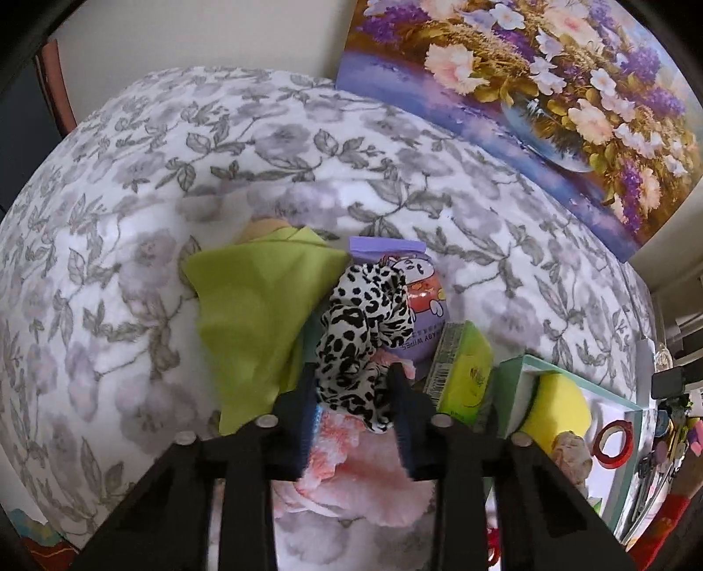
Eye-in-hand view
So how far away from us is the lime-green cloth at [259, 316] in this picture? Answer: 151 mm.
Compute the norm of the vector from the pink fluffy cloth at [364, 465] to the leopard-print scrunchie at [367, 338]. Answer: 70 mm.
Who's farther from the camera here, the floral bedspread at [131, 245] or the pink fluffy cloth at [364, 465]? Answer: The floral bedspread.
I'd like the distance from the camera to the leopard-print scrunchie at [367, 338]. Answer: 114 mm.
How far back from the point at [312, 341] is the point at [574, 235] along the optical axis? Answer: 143 mm.
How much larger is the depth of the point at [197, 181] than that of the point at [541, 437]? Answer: 66 mm.
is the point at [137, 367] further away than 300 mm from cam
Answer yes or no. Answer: No.
